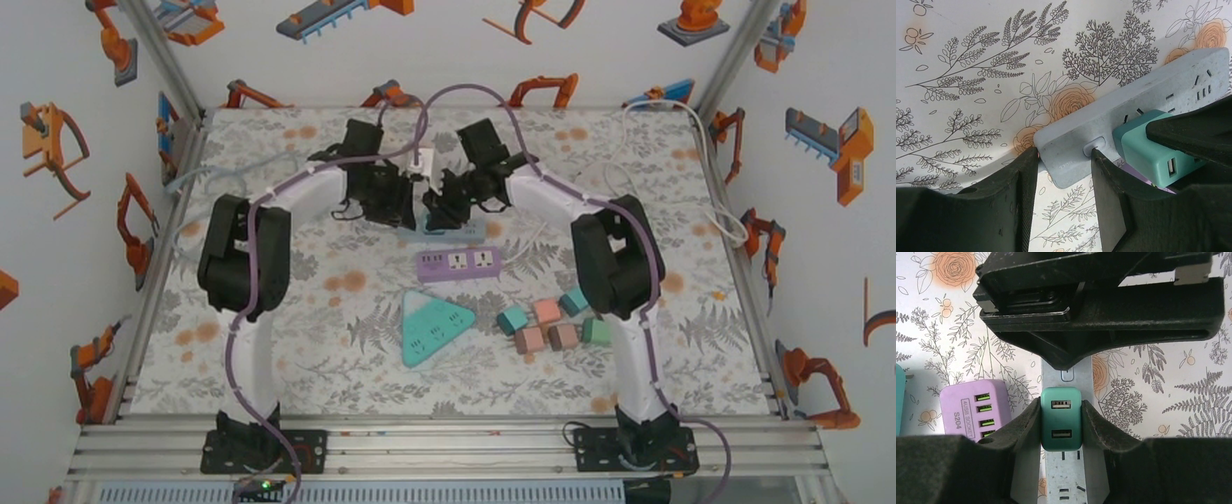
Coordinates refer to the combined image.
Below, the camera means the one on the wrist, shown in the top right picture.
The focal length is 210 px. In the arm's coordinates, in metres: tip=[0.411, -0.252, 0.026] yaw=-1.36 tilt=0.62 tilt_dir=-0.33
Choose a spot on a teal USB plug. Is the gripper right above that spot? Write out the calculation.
Teal USB plug: pixel (1148, 152)
Going straight down, the gripper lands at: (1063, 152)
Gap right in the picture ≈ 0.035 m
Gap up in the picture ≈ 0.014 m
Picture right, in the arm's axes = (cos(yaw), sin(yaw)) = (cos(-1.36), sin(-1.36)) = (0.209, -0.978)
Picture up, in the arm's axes = (-sin(yaw), cos(yaw)) = (0.978, 0.209)
Move = gap right * picture right + gap up * picture up = 0.035 * (0.209, -0.978) + 0.014 * (0.978, 0.209) = (0.021, -0.031) m
New position = tip + move = (0.411, -0.252) + (0.021, -0.031) = (0.432, -0.283) m
Length of the move = sqrt(0.021^2 + (-0.031)^2) = 0.037 m
Lined up (within 0.02 m)? 0.037 >= 0.02, so no
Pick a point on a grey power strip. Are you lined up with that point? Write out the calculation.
Grey power strip: pixel (1148, 84)
Going straight down, the gripper lands at: (1063, 152)
Gap right in the picture ≈ 0.069 m
Gap up in the picture ≈ 0.045 m
Picture right, in the arm's axes = (cos(yaw), sin(yaw)) = (cos(-1.36), sin(-1.36)) = (0.209, -0.978)
Picture up, in the arm's axes = (-sin(yaw), cos(yaw)) = (0.978, 0.209)
Move = gap right * picture right + gap up * picture up = 0.069 * (0.209, -0.978) + 0.045 * (0.978, 0.209) = (0.058, -0.058) m
New position = tip + move = (0.411, -0.252) + (0.058, -0.058) = (0.469, -0.310) m
Length of the move = sqrt(0.058^2 + (-0.058)^2) = 0.082 m
Lined up (within 0.02 m)? 0.082 >= 0.02, so no
